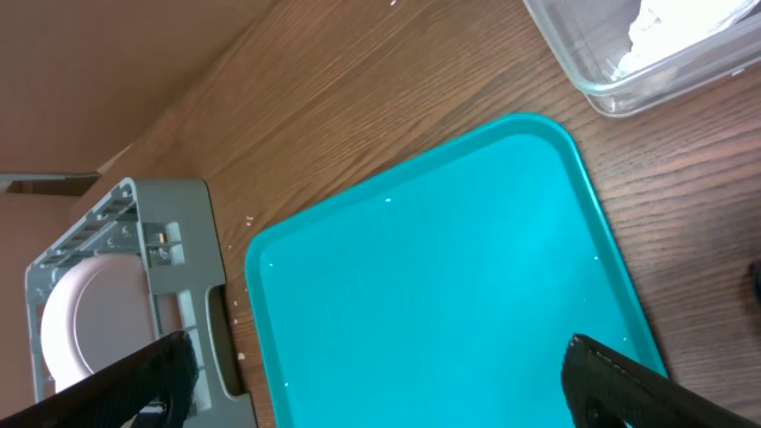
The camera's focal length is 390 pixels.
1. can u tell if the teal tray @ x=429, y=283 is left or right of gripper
right
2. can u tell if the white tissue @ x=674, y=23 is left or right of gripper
right
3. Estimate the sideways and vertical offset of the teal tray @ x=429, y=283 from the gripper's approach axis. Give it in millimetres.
49 mm right, 146 mm down
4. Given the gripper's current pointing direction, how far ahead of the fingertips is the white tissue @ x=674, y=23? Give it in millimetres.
approx. 200 mm
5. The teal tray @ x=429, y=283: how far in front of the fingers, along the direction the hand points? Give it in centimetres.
approx. 23.9 cm
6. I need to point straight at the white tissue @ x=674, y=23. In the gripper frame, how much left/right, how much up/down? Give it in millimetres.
187 mm right, 80 mm up
